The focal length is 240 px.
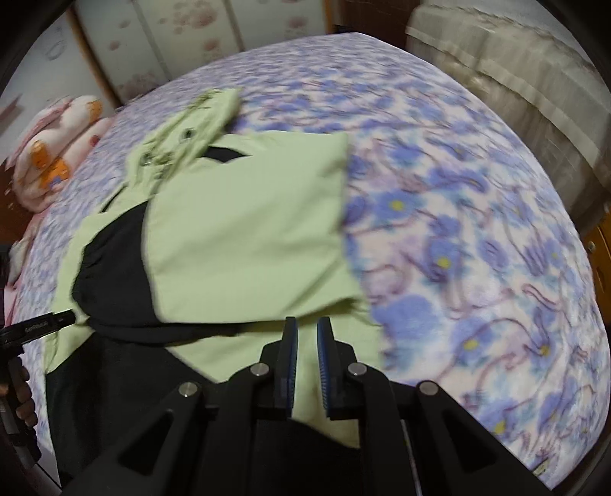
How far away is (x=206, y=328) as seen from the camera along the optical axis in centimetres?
18.7

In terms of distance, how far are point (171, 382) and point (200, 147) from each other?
1.051ft

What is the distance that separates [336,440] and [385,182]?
248 millimetres

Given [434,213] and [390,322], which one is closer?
[390,322]

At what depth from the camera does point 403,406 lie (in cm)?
6.2

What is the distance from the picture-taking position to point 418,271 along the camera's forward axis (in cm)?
18.7

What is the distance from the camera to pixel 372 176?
239mm

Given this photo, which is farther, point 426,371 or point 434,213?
point 434,213

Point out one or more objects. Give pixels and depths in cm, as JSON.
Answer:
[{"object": "bed cover", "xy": [477, 248], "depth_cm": 18.6}, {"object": "light green hooded jacket", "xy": [248, 228], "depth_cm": 22.6}]

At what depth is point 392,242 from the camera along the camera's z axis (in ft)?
0.665

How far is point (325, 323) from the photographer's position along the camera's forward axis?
0.113 m

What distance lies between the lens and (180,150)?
12.46 inches

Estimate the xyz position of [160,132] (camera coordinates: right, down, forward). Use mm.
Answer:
(-335, -300, 396)

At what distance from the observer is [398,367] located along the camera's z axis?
0.158m

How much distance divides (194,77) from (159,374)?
4.172 feet

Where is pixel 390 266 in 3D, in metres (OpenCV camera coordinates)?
(0.073, 0.003, 0.194)

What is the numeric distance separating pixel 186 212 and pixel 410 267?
0.263 meters

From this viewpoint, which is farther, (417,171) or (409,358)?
(417,171)
